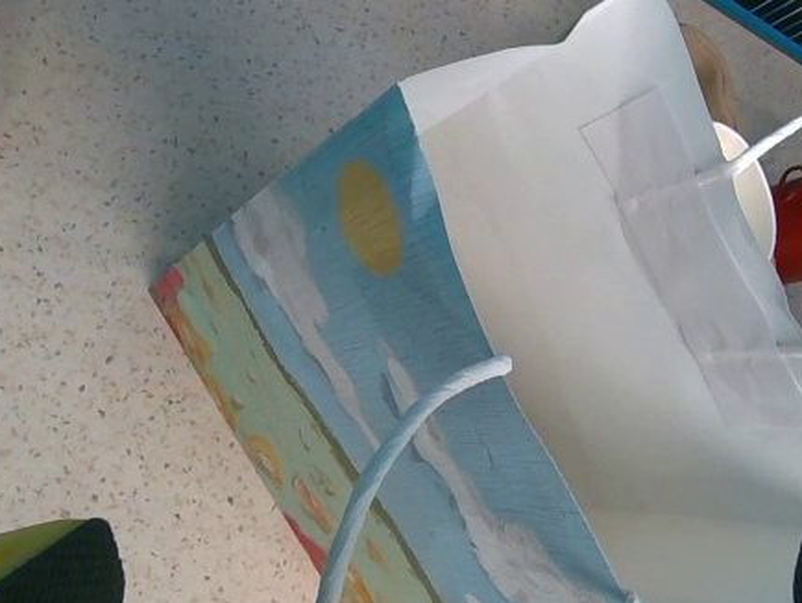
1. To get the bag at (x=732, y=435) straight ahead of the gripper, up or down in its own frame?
down
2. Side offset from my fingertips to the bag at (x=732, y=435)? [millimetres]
right: 106 mm
